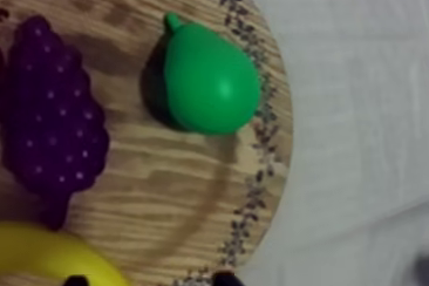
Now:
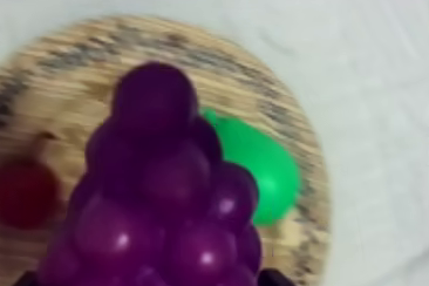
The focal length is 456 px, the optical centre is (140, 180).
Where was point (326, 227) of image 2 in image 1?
[285, 161]
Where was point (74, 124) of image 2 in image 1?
[27, 9]
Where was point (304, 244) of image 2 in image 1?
[258, 174]
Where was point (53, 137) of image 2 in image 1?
[6, 20]
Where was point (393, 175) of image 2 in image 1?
[364, 124]
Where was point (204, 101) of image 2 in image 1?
[167, 6]
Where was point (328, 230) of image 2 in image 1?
[287, 164]
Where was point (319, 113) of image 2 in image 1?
[290, 42]
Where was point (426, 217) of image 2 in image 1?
[396, 178]
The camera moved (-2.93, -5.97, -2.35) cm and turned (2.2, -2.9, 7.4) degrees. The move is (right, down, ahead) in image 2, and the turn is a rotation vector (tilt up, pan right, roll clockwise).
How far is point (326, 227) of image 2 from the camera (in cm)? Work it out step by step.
Match in image 1: (285, 161)
Lens distortion: too large to triangulate
Depth by eye ~ 37.3 cm
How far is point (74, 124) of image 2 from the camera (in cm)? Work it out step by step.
Match in image 1: (27, 9)
Lens distortion: too large to triangulate
Depth by eye ~ 34.0 cm
